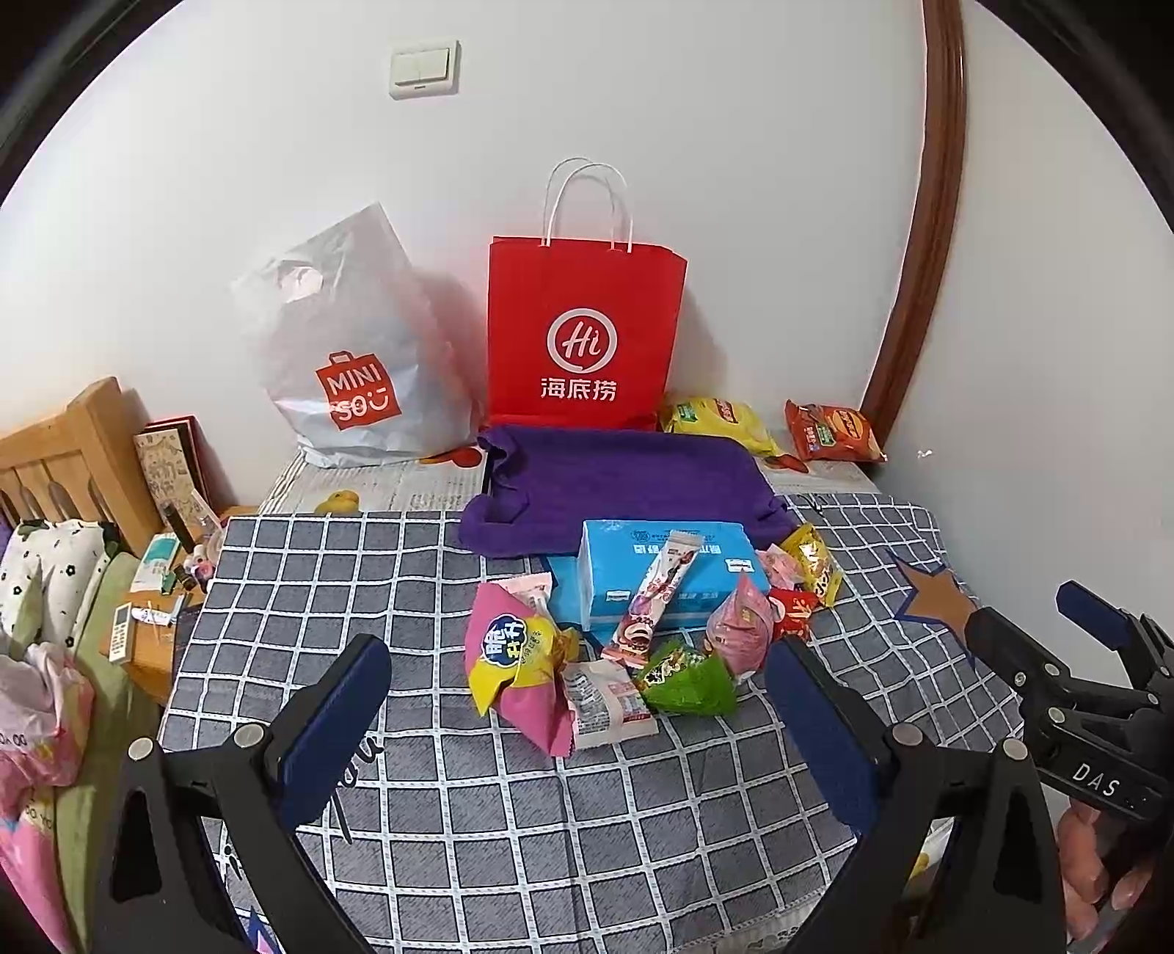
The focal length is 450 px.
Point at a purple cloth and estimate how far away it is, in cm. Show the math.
Pixel: (548, 478)
Endpoints: (486, 490), (771, 490)
Size in the image = 771 − 486 = 285 px
Actual size ≈ 33.6 cm
Distance = focal length × actual size / size in the image = 450 × 33.6 / 285 = 53.1 cm
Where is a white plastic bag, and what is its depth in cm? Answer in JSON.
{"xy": [352, 356], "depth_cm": 44.1}
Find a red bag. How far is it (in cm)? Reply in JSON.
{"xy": [580, 316], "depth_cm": 49.9}
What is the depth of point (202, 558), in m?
0.58
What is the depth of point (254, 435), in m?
0.64
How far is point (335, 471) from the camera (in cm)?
52.7
